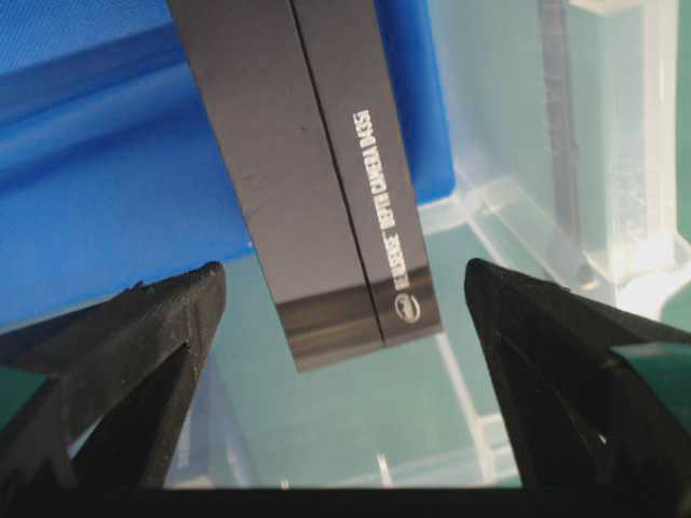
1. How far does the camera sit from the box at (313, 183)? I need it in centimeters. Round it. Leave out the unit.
20
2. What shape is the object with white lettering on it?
It is a long, narrow rectangular box.
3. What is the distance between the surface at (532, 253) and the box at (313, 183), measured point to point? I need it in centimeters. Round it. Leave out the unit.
9
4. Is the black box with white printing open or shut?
Shut
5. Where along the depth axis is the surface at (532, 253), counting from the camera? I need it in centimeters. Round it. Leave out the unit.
24
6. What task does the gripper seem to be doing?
Picking an item from a bin
